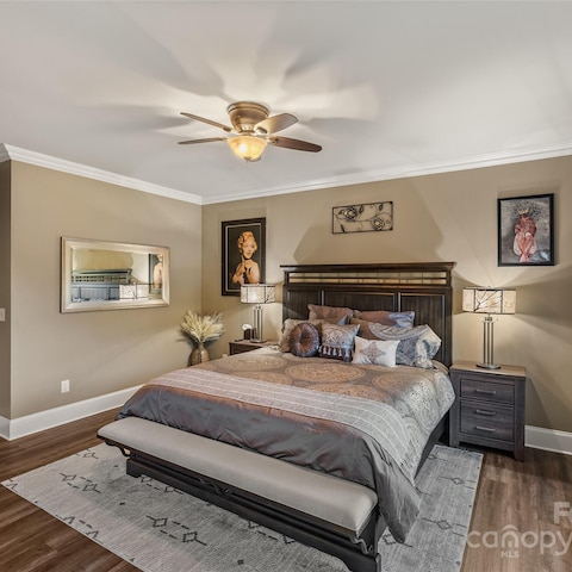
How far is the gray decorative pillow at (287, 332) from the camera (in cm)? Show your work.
Edges: (303, 319), (281, 351)
Actual span ≈ 42.6 cm
Apparent span = √((303 - 281)² + (351 - 319)²) = 39 px
Focal length ≈ 380 px
Depth = focal length × actual span / apparent span = 380 × 42.6 / 39 = 415.1 cm
